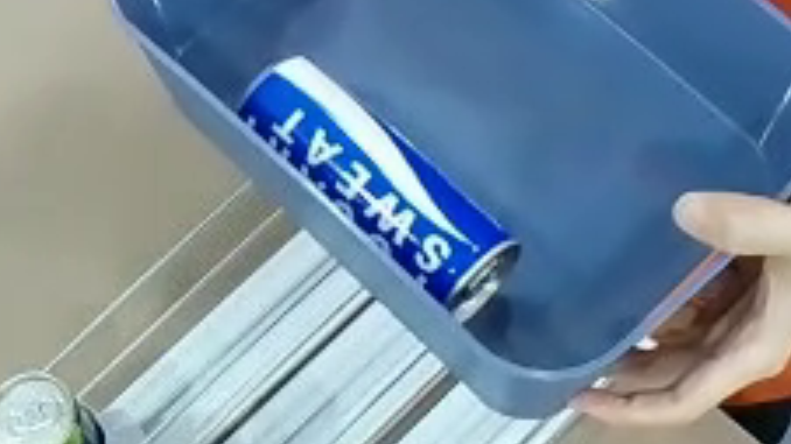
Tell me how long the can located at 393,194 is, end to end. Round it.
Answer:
0.14m
